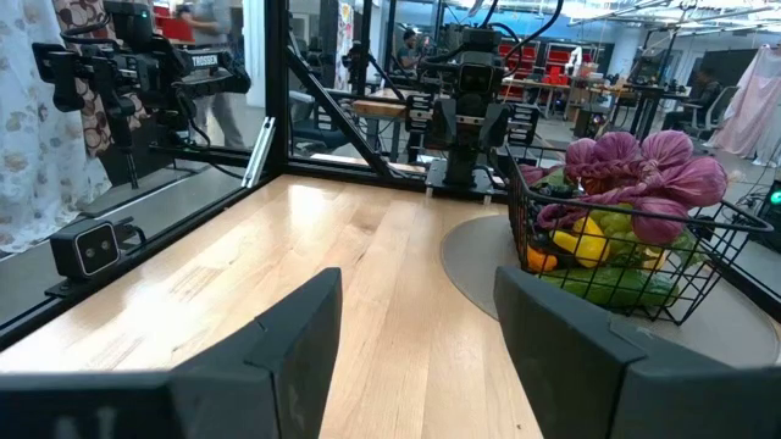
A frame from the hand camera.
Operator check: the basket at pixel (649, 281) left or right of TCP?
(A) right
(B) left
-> (A)
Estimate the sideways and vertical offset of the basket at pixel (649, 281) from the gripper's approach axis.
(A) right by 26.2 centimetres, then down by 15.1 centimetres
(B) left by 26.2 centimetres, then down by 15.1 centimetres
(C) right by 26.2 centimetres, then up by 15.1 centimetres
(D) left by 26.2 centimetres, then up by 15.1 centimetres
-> (A)
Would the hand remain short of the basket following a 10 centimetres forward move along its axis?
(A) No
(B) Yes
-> (B)
